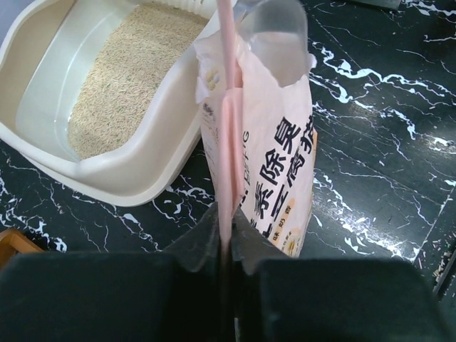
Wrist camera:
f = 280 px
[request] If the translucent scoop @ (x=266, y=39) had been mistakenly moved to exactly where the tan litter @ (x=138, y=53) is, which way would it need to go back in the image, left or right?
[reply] right
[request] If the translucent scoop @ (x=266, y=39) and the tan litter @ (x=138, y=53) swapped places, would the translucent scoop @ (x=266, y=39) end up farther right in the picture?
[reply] no
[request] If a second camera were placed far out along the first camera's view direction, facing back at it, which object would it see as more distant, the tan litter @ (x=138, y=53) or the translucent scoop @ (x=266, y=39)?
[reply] the translucent scoop
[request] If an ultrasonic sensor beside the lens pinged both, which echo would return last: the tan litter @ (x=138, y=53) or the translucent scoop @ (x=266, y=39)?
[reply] the tan litter
